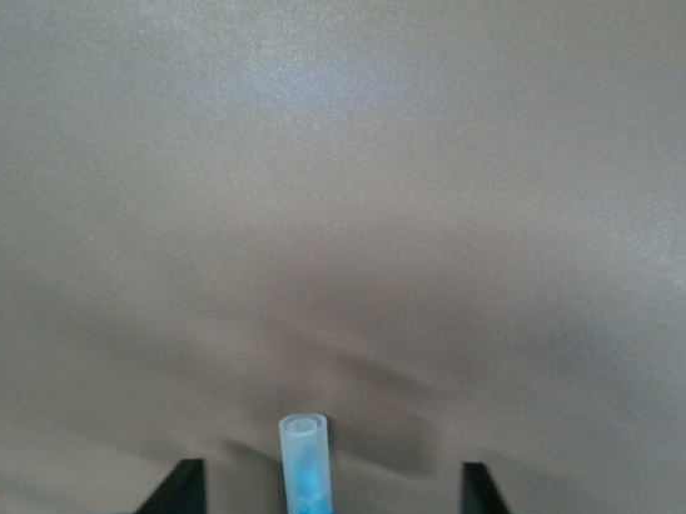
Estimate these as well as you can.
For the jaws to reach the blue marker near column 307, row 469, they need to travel 0.4 inches left, 0.2 inches up and 0.2 inches back.
